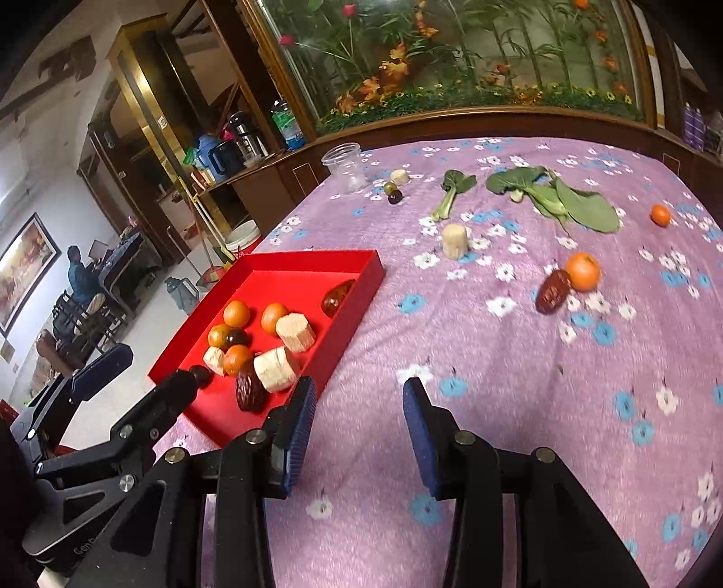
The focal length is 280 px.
Give the depth of the single stalk at (x=452, y=192) relative to the camera. (in mm) Tell me briefly.
Answer:
363 millimeters or so.
The green grape at (x=390, y=187) is how far from the camera (mm)? Answer in a sentence.
Answer:
It's roughly 422 millimeters from the lens.
Which is closer to the camera if you compare the pale cylinder at (x=454, y=241) and the date at (x=552, y=292)? Answer in a sentence.
Answer:
I'd say the date.
For this image, determine the depth of point (x=290, y=226). (in mm) Tell me briefly.
Answer:
Around 472 millimeters.
How far off is point (x=462, y=461) from whoever took this picture (mm)? Tell me briefly.
Answer:
Looks like 69 millimeters.
Find the depth of point (x=502, y=304). (in mm) Tell me briefly.
Answer:
Roughly 221 millimeters from the viewpoint.
Compare the depth of point (x=324, y=265) and point (x=421, y=486); which is closer to the camera? Answer in a sentence.
Answer:
That would be point (x=421, y=486).
